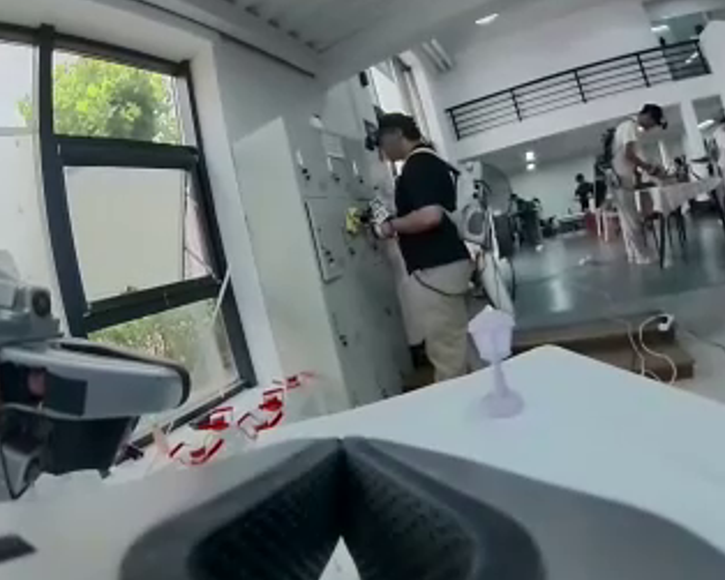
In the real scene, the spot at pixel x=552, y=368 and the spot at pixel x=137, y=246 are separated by 1.93 m, point to point.
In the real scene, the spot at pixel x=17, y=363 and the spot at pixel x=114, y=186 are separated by 1.91 m, point to point.
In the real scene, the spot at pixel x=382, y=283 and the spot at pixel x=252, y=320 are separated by 0.87 m, point to point.
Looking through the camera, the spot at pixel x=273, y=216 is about 1.81 m away.
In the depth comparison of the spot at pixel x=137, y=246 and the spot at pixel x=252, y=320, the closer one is the spot at pixel x=137, y=246.
